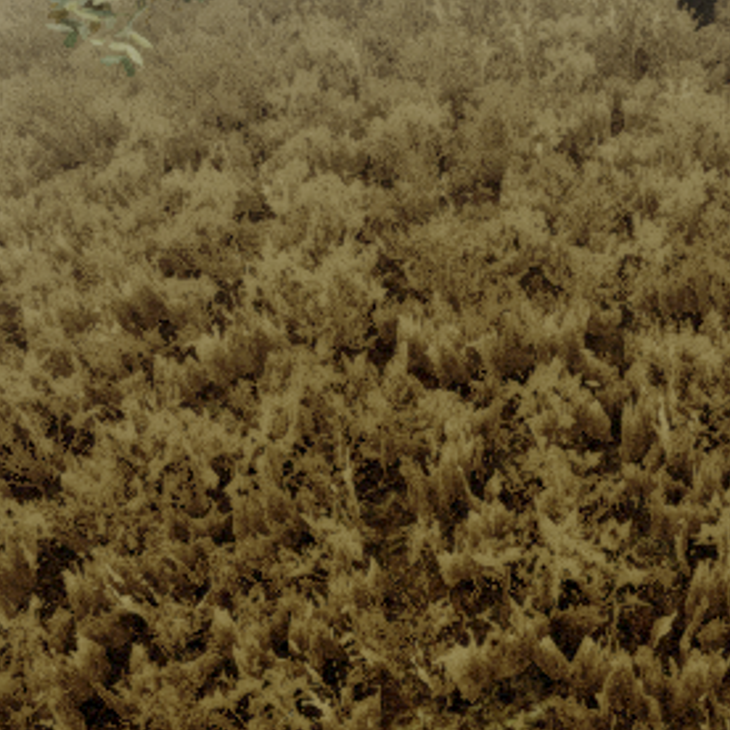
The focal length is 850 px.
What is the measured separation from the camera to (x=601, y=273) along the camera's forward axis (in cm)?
497

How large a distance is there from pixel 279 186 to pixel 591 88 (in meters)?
2.86

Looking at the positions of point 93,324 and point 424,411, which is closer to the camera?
point 424,411

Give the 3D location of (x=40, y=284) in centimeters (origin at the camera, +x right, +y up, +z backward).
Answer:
(-201, 56, -591)

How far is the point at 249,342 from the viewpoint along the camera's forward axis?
537cm

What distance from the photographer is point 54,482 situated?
5.12 metres

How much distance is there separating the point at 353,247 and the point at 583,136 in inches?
95.8

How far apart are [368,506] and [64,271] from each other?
2786mm

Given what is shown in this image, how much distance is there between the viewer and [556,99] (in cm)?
677

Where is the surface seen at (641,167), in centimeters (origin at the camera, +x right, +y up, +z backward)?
(212, 152, -611)

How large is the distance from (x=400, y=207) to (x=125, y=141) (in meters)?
2.32

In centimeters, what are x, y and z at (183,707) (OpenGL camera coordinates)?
(-66, -132, -367)

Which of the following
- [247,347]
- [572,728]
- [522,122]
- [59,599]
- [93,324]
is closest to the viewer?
[572,728]

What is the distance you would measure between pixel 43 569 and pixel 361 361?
1843 millimetres

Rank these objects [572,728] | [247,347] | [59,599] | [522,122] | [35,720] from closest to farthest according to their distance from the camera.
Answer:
[572,728] < [35,720] < [59,599] < [247,347] < [522,122]

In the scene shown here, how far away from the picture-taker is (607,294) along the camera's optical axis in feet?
16.5

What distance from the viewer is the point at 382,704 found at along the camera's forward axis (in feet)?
12.5

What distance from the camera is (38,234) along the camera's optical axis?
6.37 metres

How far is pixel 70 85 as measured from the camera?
7.97 metres

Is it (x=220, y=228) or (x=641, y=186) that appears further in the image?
(x=220, y=228)

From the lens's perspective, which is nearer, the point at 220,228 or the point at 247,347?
the point at 247,347

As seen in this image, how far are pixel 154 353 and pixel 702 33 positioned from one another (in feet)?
17.1

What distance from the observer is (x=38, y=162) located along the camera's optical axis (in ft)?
24.2
